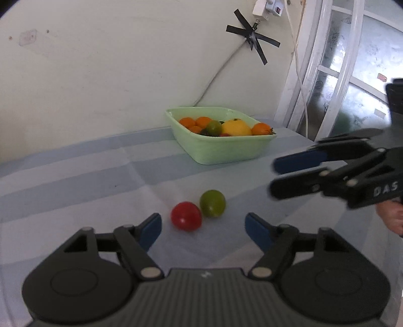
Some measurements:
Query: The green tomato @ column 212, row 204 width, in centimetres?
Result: 2.9 centimetres
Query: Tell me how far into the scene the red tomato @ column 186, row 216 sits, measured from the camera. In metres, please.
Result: Roughly 0.172 metres from the viewpoint.
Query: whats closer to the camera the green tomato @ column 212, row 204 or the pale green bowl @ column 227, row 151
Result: Should be the green tomato.
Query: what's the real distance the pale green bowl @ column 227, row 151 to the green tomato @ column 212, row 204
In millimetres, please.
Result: I get 112 millimetres.
